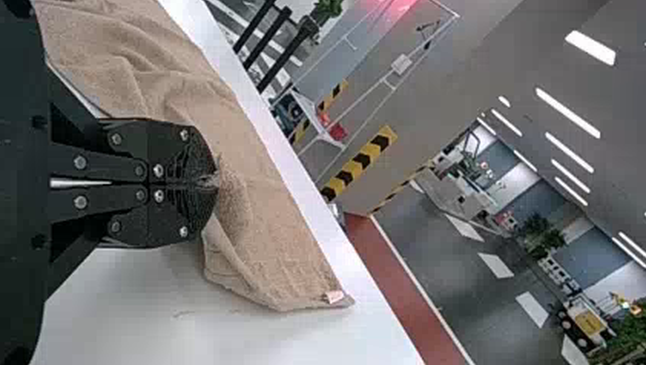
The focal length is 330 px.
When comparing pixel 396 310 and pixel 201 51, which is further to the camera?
pixel 396 310

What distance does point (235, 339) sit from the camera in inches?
10.68

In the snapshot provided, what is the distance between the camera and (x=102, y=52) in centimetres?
40.5

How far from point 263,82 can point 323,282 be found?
7.757 feet

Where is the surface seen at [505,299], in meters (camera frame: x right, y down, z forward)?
(2.770, 1.782, 4.977)

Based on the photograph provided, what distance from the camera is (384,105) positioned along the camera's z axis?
7.833ft

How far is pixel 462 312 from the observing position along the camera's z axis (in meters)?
3.243

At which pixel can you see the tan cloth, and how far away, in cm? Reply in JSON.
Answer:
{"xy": [250, 227], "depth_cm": 36.5}

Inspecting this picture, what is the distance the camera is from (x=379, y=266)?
103.94 inches

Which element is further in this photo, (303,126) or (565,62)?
(565,62)

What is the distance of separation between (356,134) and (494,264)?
545.2 cm

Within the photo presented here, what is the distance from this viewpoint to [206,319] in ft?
0.876

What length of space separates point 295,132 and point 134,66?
245.0 centimetres

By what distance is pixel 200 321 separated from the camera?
262mm

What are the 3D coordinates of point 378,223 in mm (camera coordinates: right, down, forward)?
(555, 409, 3345)

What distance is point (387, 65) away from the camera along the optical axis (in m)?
2.479

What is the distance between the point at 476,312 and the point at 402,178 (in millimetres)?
1853

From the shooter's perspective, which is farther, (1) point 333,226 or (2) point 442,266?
(2) point 442,266
